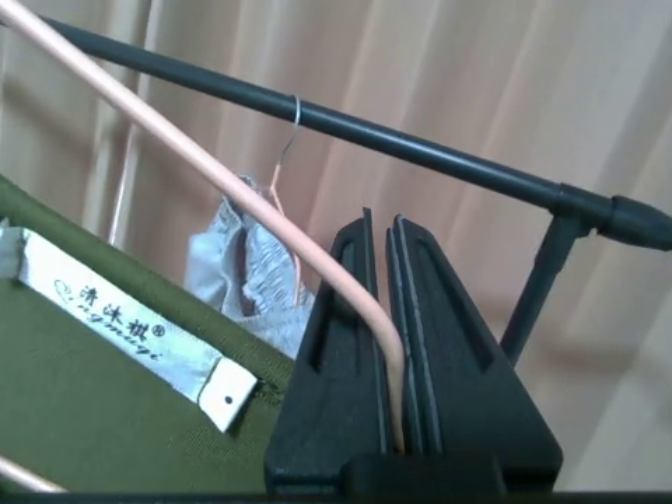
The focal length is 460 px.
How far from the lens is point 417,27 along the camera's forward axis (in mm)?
546

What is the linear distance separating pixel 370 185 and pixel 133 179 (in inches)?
13.51

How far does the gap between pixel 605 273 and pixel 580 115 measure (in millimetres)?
202

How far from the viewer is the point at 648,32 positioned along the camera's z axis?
496mm

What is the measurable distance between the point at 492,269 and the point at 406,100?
245mm

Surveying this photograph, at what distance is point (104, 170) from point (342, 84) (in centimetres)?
37.3

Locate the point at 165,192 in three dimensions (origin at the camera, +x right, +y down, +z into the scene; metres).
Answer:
(-0.260, -0.091, 0.703)

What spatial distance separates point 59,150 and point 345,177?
388 mm

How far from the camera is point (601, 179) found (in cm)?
54.2

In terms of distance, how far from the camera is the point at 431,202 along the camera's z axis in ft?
1.919

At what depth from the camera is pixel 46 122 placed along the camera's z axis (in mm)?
596

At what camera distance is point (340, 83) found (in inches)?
21.90

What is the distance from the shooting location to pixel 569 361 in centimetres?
61.2

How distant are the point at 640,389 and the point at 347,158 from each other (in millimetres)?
507

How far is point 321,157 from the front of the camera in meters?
0.596

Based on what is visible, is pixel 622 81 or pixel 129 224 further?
pixel 129 224

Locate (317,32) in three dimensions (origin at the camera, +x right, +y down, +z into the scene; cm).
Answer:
(-2.2, -26.3, 54.6)

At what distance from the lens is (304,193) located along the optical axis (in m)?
0.611

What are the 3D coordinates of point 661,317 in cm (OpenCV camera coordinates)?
(42.2, 8.4, 57.3)
